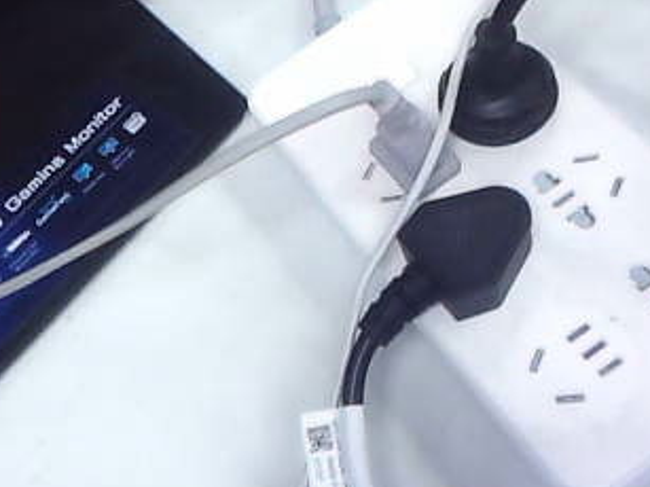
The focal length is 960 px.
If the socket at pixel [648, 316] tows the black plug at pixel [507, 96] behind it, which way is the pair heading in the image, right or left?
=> right
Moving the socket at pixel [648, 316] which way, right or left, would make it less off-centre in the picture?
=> left
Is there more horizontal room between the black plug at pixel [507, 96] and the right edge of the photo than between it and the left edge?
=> no
